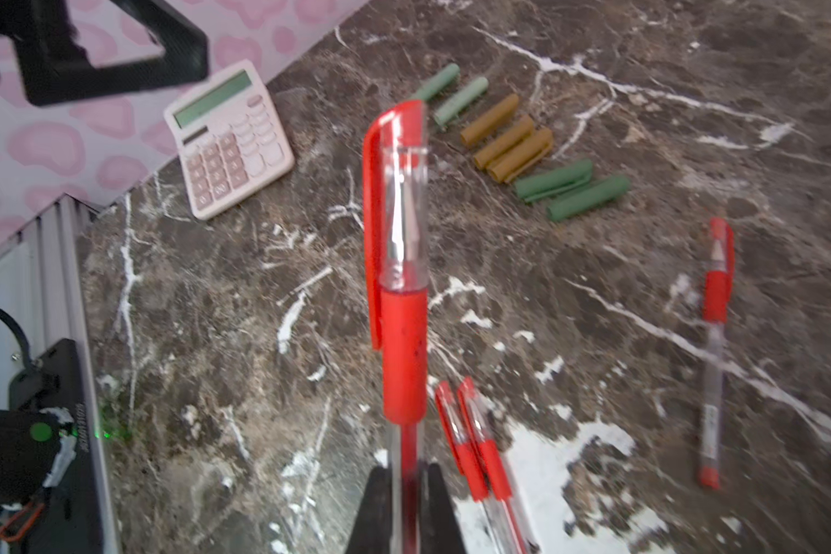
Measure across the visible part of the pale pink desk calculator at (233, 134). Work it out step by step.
Real size ≈ 12.0 cm
Opposite edges: (180, 163), (277, 112)
Apparent size = √((277 - 180)² + (163 - 112)²) = 110 px
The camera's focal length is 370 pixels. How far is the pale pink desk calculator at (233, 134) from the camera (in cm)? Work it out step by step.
Distance from the camera = focal length · real size / apparent size = 370 · 12.0 / 110 = 40.4 cm
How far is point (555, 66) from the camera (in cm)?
34.4
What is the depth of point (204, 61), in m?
0.132
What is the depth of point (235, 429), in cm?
28.7
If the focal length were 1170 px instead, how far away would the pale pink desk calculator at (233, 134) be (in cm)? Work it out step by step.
Distance from the camera = focal length · real size / apparent size = 1170 · 12.0 / 110 = 127.6 cm
